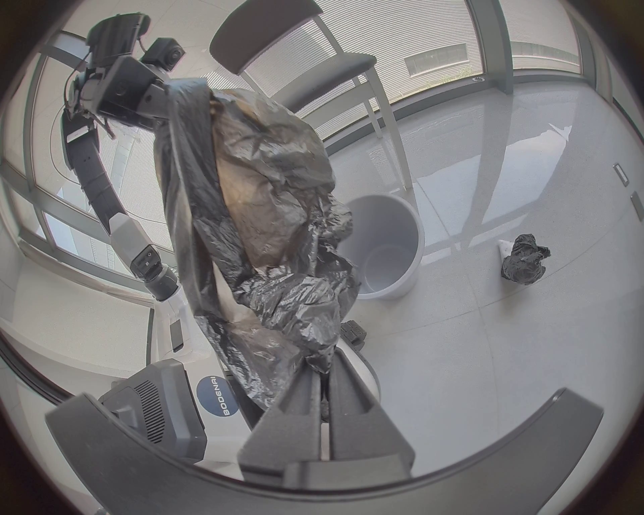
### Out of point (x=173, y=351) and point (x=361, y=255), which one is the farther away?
Point (x=361, y=255)

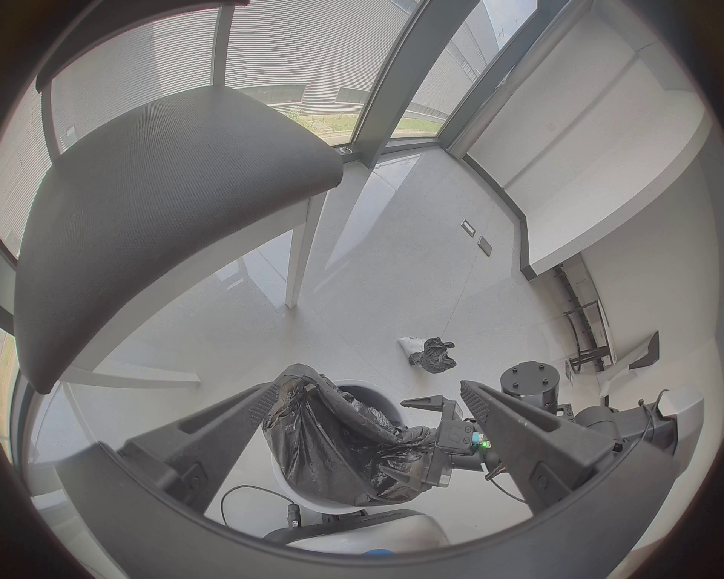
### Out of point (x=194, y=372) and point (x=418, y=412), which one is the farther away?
Point (x=418, y=412)

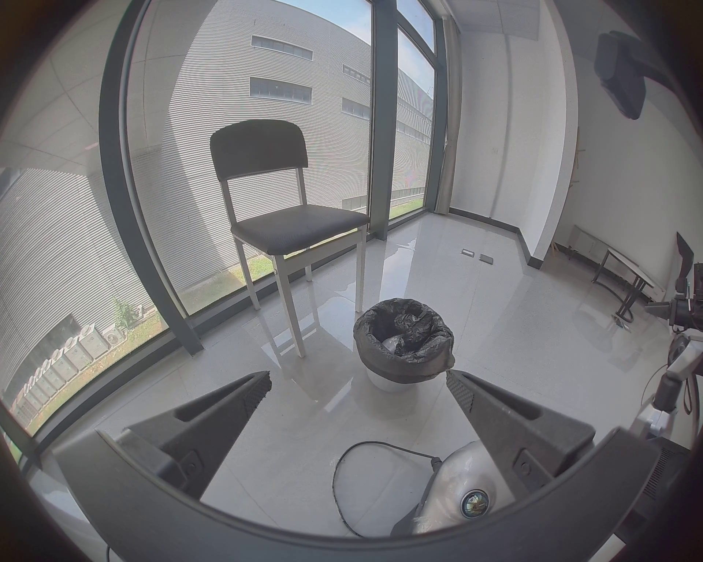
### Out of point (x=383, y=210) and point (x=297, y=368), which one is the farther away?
Point (x=383, y=210)

